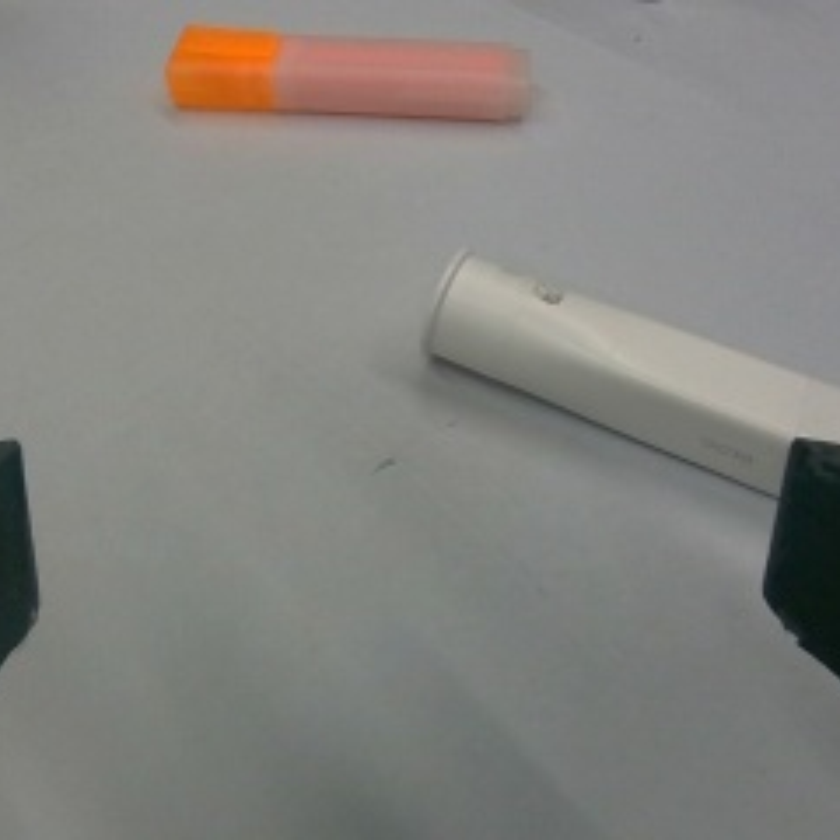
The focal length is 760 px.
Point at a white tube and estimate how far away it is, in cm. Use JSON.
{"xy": [645, 376], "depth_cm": 15.4}
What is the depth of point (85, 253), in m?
0.213
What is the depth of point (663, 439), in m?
0.159
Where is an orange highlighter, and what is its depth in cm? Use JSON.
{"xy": [236, 68], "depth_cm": 23.8}
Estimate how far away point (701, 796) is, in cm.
12.9
